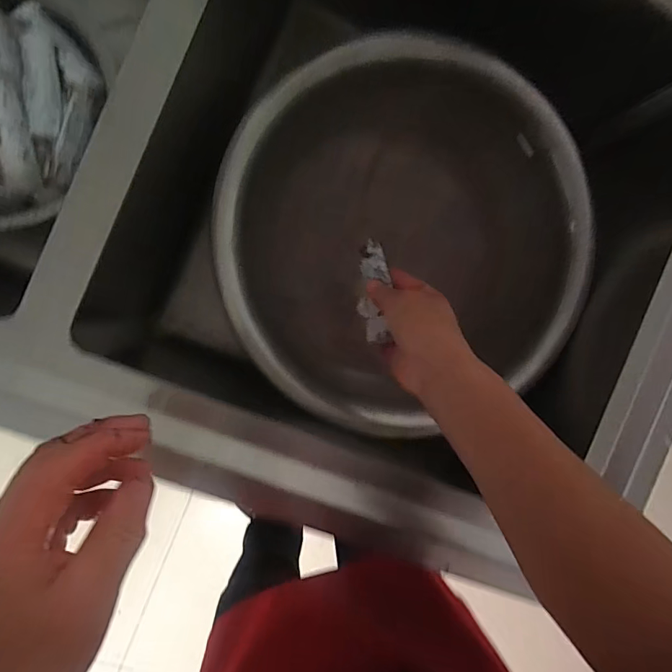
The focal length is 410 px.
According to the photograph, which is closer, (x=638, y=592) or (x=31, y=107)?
(x=638, y=592)

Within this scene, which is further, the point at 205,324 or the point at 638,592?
the point at 205,324

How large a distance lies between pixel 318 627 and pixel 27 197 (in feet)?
2.059

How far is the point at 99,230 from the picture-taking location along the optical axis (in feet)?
1.116

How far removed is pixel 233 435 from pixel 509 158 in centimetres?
49.2

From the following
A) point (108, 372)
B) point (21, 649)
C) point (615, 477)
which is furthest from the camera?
point (615, 477)

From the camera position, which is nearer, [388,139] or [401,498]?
[401,498]

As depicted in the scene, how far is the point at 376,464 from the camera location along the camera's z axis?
497 mm

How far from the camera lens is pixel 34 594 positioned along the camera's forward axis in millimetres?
187

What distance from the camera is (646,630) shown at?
0.280m

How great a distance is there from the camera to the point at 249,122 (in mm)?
447

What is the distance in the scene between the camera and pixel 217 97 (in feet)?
1.769

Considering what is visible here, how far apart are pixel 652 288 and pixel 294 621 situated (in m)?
0.590

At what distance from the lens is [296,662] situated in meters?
0.496

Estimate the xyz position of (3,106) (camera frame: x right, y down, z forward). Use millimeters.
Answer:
(-353, -244, 439)

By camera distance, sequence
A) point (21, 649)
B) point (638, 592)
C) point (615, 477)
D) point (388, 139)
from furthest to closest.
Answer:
point (388, 139) > point (615, 477) > point (638, 592) > point (21, 649)

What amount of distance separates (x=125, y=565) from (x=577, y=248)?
567mm

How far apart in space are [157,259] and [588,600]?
0.563 metres

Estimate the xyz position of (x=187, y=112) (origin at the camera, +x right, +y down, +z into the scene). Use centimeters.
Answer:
(-18.3, -27.5, 50.7)

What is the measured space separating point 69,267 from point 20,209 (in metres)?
0.215

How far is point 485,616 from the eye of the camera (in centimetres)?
67.0

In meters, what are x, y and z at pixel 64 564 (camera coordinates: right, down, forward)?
(-0.135, 0.114, 0.205)

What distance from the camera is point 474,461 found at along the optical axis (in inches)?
13.19
